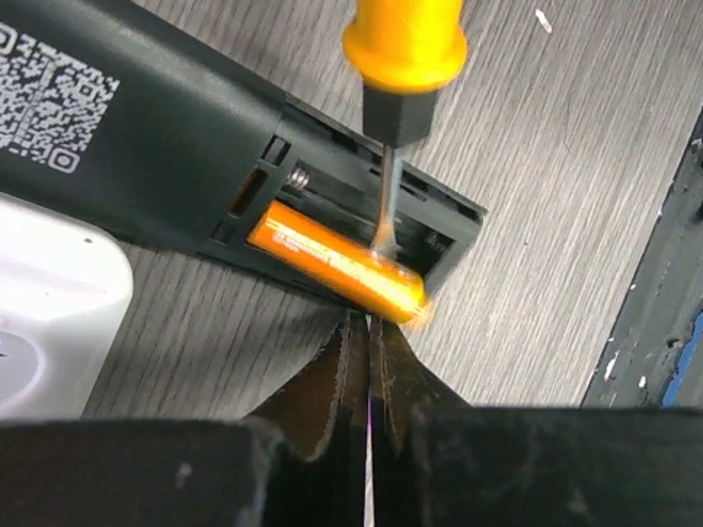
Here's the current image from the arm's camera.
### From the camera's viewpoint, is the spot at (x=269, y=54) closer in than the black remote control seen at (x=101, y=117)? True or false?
false

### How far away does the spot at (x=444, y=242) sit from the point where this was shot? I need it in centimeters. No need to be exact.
13

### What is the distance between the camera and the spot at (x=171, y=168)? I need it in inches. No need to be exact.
4

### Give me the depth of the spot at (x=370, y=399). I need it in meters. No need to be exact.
0.09

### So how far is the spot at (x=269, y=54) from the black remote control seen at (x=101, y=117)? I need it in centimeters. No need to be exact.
4

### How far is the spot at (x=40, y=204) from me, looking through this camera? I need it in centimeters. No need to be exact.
10

